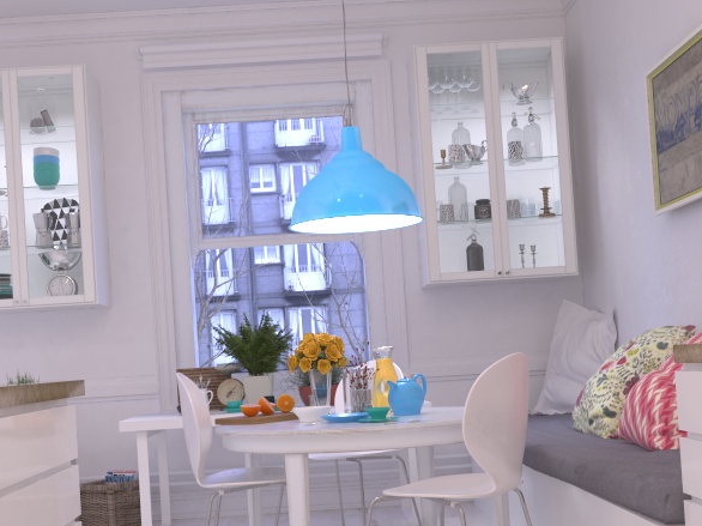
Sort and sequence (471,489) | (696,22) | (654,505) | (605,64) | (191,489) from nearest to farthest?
(654,505) < (471,489) < (696,22) < (605,64) < (191,489)

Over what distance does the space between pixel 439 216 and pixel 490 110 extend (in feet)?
2.11

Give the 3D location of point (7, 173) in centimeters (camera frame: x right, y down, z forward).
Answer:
(-186, -49, 577)

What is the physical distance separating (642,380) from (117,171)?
356 centimetres

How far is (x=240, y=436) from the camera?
11.9ft

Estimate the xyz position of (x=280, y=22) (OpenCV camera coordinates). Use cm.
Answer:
(-41, -140, 629)

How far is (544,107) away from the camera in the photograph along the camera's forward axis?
5.91 metres

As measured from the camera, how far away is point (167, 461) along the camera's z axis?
18.8ft

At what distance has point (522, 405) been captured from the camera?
10.4ft

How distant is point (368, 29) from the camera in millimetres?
6315

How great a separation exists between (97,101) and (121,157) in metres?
0.34

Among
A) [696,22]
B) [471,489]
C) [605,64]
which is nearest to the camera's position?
[471,489]

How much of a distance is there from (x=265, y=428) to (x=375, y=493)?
2510 mm

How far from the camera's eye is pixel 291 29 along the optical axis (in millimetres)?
6291

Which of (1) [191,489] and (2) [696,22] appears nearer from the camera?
(2) [696,22]

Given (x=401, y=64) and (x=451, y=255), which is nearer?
(x=451, y=255)

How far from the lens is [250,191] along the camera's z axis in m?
6.36

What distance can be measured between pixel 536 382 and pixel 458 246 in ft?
3.24

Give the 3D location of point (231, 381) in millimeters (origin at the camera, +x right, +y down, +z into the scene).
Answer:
(-640, 637, 5662)

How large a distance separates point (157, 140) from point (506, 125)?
6.56 ft

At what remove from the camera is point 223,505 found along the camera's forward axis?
19.7 feet

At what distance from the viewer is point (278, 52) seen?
620 centimetres

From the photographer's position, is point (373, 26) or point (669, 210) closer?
point (669, 210)
